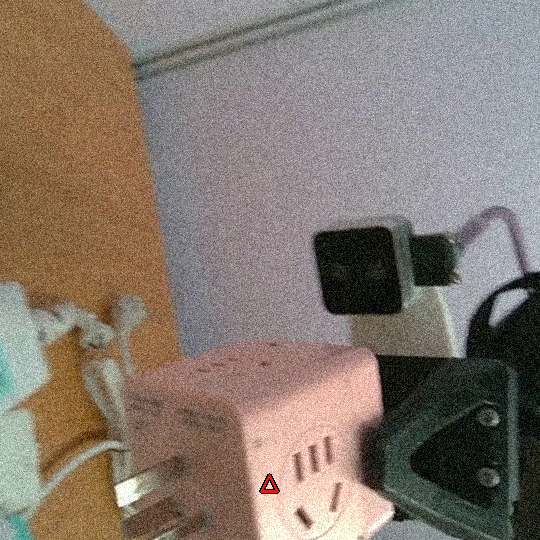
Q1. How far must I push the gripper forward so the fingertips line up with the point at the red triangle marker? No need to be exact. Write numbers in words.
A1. Four centimetres

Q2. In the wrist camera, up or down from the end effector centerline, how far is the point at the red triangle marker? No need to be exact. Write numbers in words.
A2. Down: four centimetres

